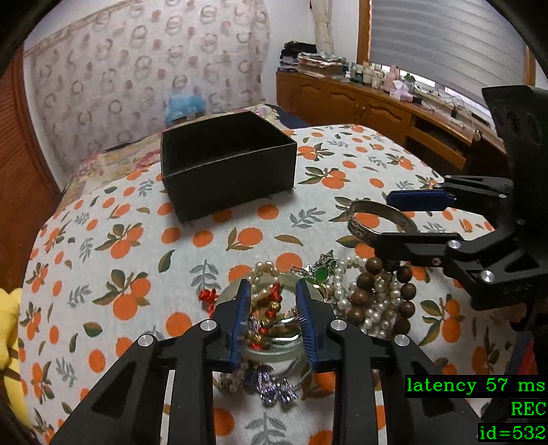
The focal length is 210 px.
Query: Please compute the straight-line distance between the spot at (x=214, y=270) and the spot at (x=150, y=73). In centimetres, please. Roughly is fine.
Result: 204 cm
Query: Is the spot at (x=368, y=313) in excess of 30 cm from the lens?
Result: no
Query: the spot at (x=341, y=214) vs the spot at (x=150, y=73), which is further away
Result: the spot at (x=150, y=73)
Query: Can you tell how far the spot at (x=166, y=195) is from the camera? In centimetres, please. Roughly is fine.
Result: 23 cm
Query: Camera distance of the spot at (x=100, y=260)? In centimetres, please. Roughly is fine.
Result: 16 cm
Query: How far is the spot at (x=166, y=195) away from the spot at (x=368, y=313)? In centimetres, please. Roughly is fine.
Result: 24 cm
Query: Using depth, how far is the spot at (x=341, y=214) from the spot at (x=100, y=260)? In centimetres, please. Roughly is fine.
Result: 26 cm
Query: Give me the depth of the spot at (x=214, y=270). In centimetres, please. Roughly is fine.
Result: 16 cm
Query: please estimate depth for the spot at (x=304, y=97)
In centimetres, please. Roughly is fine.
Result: 163 cm
